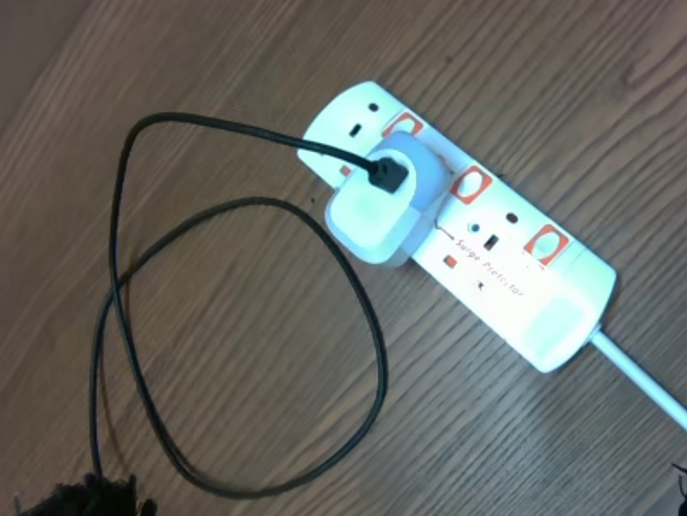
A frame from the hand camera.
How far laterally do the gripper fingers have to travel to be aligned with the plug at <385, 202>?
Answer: From here, 1.4 cm to the left.
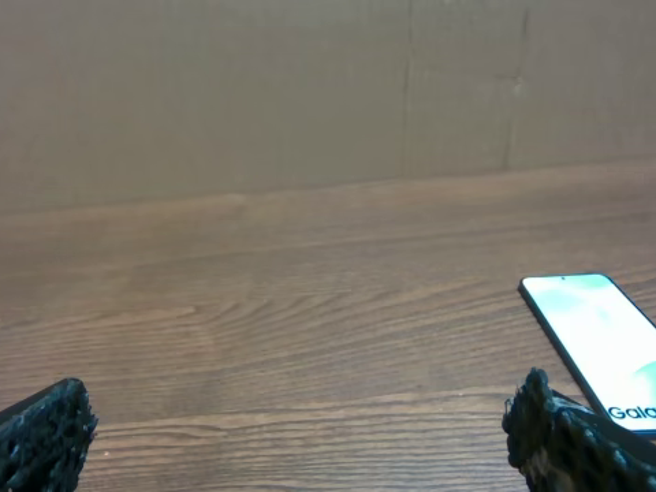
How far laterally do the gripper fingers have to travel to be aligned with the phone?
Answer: From here, 21.7 cm to the right.
